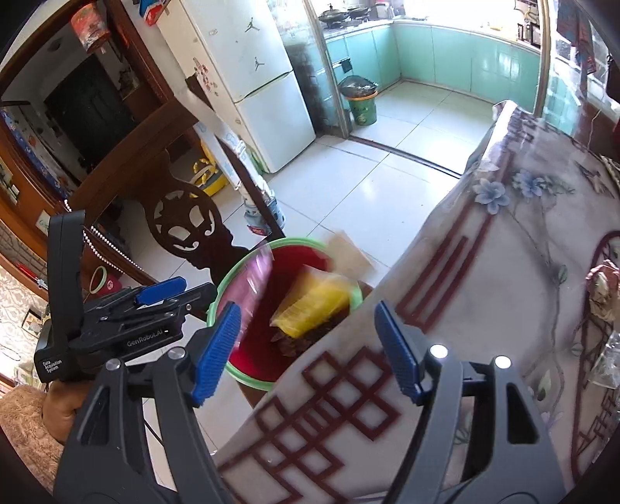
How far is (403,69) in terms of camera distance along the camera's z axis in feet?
6.540

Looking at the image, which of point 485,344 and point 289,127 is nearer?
point 485,344

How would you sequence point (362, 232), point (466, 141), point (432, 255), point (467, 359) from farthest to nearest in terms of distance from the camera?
point (466, 141)
point (362, 232)
point (432, 255)
point (467, 359)

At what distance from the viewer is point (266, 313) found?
494 millimetres

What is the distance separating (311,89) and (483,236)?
5.633ft

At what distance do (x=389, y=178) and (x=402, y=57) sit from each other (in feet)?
5.943

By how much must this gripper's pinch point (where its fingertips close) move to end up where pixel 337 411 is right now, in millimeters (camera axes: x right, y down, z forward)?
(26, 118, 49)

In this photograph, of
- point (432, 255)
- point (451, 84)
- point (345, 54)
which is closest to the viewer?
point (432, 255)

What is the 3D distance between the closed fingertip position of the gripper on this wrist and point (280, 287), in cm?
36.1

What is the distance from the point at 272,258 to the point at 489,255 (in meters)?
0.342

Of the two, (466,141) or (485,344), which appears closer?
(485,344)

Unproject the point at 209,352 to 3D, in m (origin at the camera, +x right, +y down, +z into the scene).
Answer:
(-0.037, 0.041, 0.077)

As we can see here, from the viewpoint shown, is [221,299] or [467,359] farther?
[221,299]

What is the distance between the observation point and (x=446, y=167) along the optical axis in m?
1.250

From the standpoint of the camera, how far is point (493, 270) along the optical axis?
20.2 centimetres

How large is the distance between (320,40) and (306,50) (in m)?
0.179

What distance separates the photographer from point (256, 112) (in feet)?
4.268

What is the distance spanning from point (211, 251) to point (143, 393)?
54.7 cm

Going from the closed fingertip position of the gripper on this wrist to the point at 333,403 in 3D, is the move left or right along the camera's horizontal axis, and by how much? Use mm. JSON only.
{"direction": "right", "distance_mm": 22}

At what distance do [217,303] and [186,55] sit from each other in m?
1.576

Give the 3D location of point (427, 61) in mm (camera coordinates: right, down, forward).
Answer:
(1232, -1883, 1707)

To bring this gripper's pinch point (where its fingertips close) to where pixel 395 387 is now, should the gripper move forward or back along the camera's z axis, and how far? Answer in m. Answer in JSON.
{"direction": "forward", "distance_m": 0.048}

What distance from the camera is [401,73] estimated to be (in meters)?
2.062

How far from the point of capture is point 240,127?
138.6 centimetres

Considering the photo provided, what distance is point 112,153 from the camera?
33.6 cm

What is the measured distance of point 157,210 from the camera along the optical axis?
0.456m

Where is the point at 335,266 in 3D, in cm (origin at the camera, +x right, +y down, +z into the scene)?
(3.9, 3.5, 34.8)
